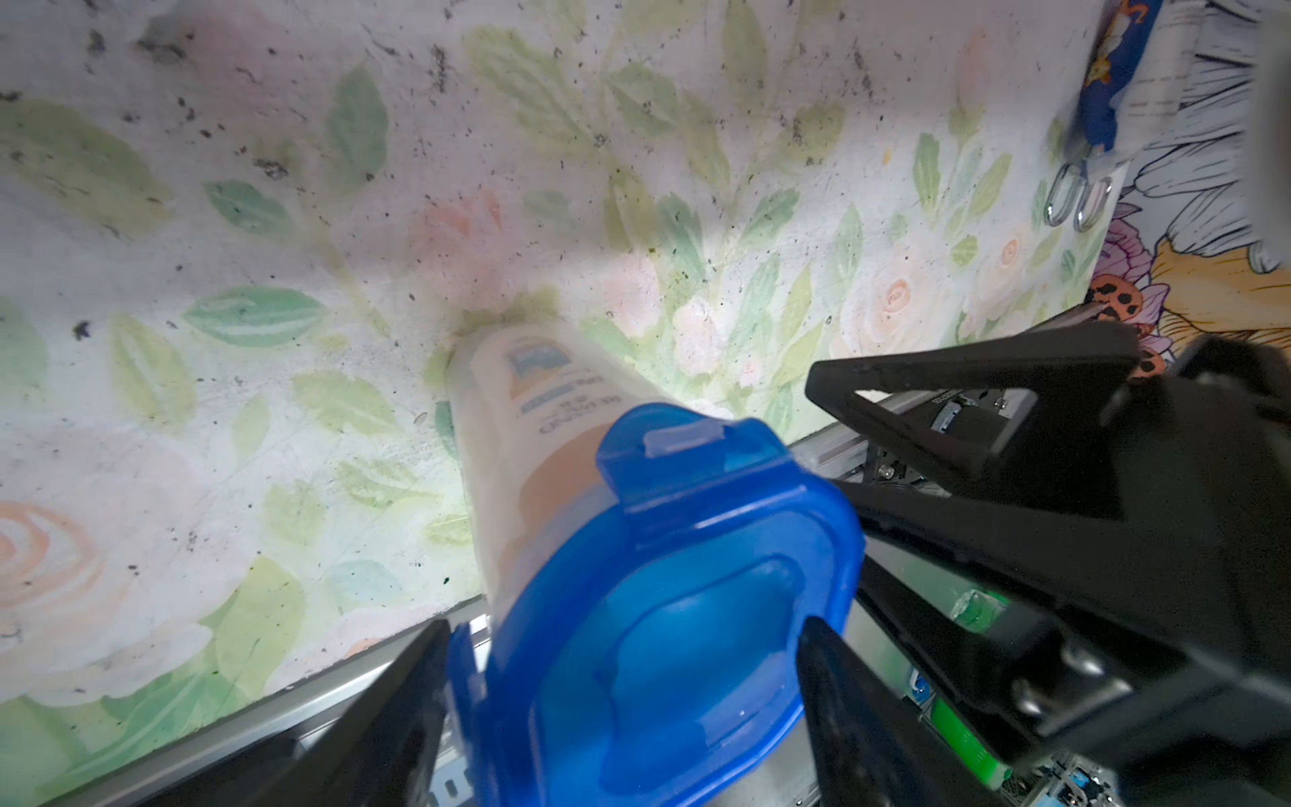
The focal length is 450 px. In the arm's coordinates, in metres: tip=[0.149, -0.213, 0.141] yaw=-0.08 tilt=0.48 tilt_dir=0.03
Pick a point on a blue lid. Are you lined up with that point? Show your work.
Blue lid: at (629, 699)
Going straight down, the gripper lands at: (632, 647)
Gap right in the image: about -0.004 m
Gap up in the image: about -0.004 m
Image right, in the arm's axes = (cos(yaw), sin(yaw)) = (cos(-0.08), sin(-0.08)) = (0.997, -0.080)
Image up, in the arm's axes = (-sin(yaw), cos(yaw)) = (0.080, 0.997)
Move = gap right * image right + gap up * image up = -0.004 * (0.997, -0.080) + (-0.004) * (0.080, 0.997) = (-0.004, -0.004) m
Goal = tip + move = (0.149, -0.213) + (-0.004, -0.004) = (0.145, -0.217) m
Length of the move = sqrt((-0.004)^2 + (-0.004)^2) = 0.006 m
Lined up (within 0.02 m)? 0.006 < 0.02, so yes
